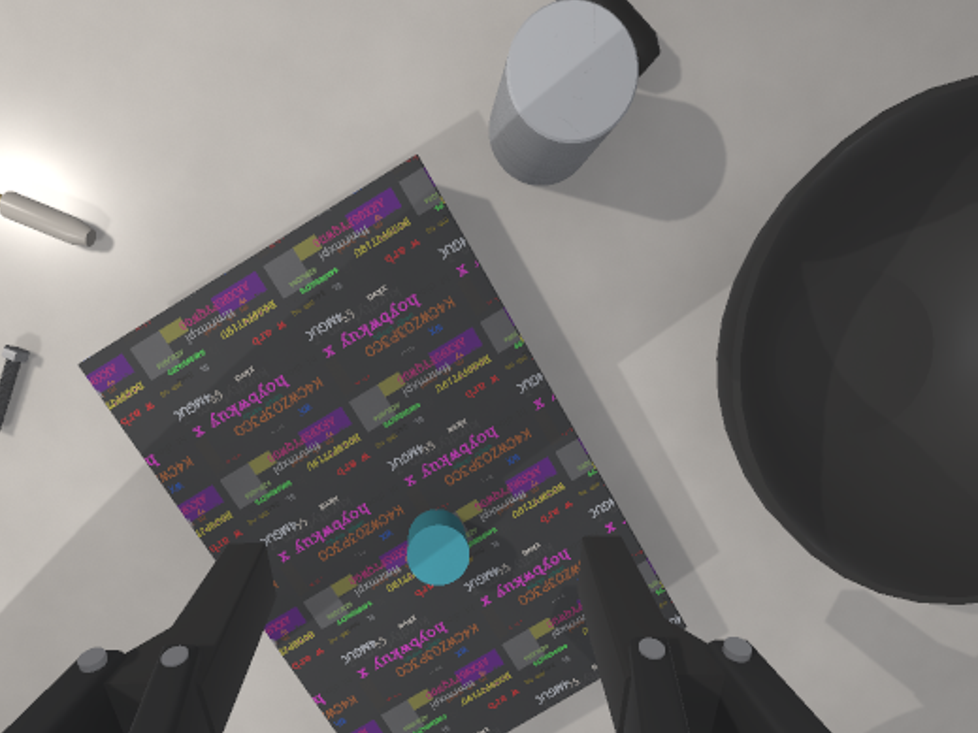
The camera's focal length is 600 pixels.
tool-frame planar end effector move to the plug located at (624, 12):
right by 75 mm / up by 138 mm
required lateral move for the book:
left
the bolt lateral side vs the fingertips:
left
